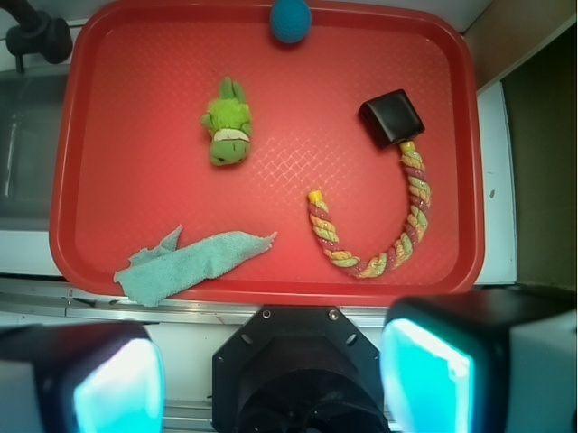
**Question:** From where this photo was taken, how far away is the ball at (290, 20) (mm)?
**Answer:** Maybe 280 mm.

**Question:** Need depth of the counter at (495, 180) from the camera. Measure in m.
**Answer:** That's 0.300 m.

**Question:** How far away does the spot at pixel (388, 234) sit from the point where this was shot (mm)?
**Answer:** 287 mm or so.

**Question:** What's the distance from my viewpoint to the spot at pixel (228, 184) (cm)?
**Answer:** It's roughly 28.7 cm from the lens.

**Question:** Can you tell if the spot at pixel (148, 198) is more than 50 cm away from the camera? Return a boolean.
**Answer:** false

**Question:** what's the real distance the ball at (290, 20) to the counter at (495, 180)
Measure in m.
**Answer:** About 0.266 m apart.

